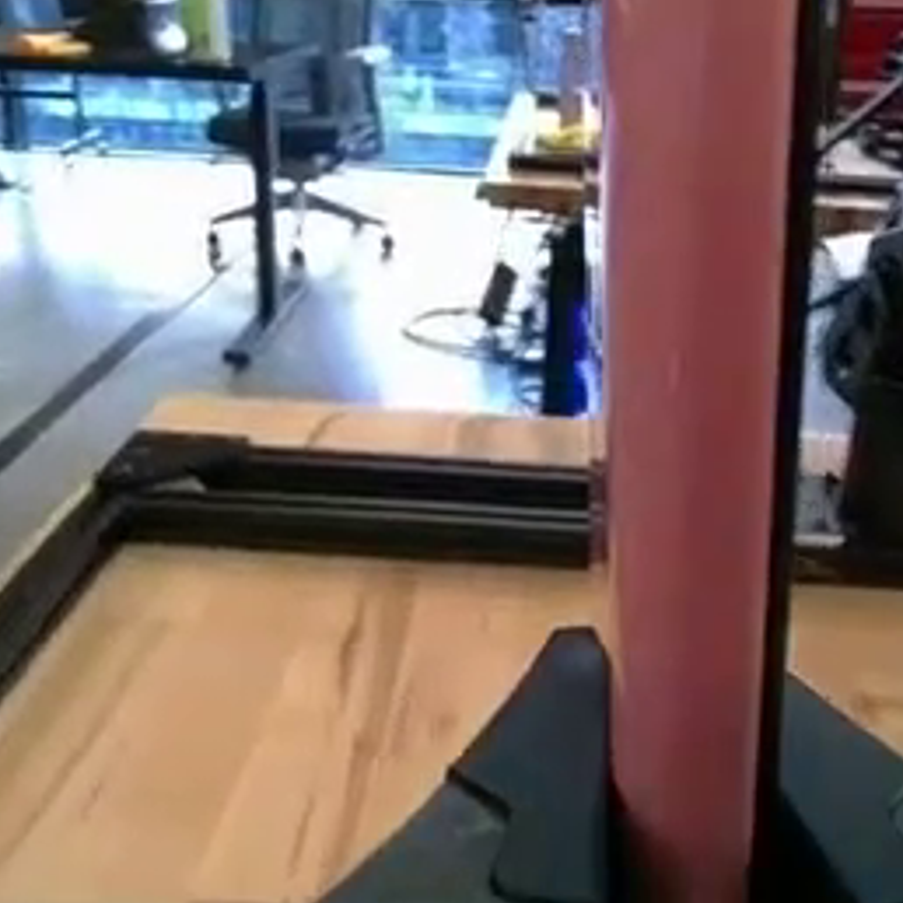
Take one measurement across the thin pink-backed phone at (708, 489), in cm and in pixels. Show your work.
Real span ≈ 1.1 cm
Edge pixels: (608, 488), (790, 490)
Span in pixels = sqrt((790 - 608)^2 + (490 - 488)^2) = 182 px
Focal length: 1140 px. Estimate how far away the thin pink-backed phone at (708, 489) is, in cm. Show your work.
Depth = focal length * real span / span in pixels = 1140 * 1.1 / 182 = 6.9 cm
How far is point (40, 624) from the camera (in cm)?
44.4
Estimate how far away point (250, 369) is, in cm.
302.6
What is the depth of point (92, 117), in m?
4.580
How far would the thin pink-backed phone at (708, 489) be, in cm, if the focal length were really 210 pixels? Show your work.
Depth = focal length * real span / span in pixels = 210 * 1.1 / 182 = 1.3 cm
